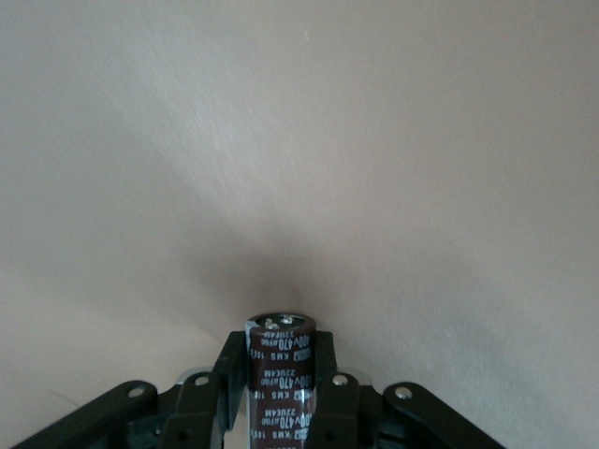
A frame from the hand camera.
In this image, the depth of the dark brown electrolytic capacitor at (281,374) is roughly 6 inches.
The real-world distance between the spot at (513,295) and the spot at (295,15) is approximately 7 inches.
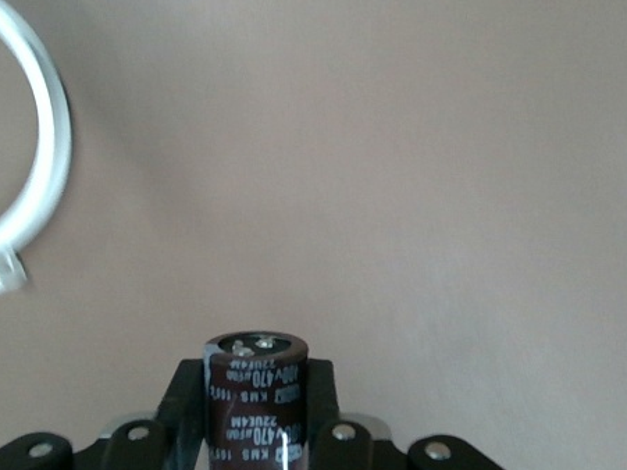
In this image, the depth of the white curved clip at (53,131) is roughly 11 inches.
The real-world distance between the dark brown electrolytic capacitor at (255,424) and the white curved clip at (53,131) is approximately 8 inches.
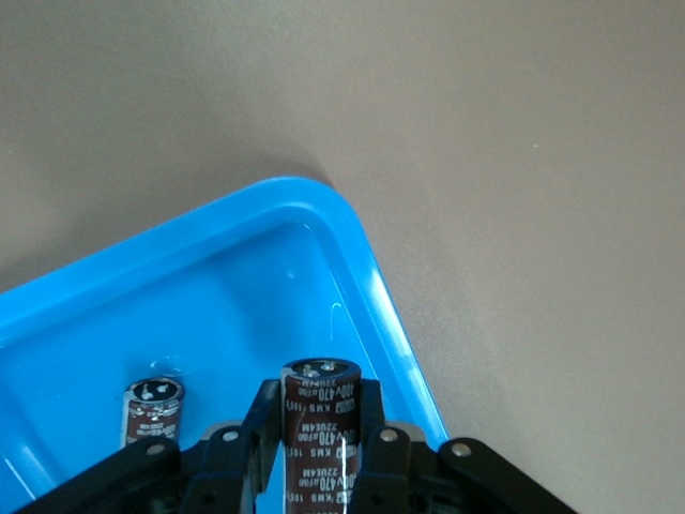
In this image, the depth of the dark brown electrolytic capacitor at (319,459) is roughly 6 inches.
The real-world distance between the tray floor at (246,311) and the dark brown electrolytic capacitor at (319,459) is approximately 4 inches.
